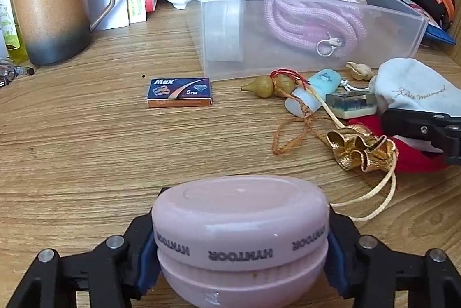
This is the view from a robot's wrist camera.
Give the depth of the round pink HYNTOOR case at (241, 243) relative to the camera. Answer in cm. roughly 5.6 cm
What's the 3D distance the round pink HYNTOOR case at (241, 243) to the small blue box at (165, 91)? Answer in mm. roughly 146 mm
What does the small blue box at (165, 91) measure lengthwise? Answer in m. roughly 0.047 m
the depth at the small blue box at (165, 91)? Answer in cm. roughly 17.9 cm
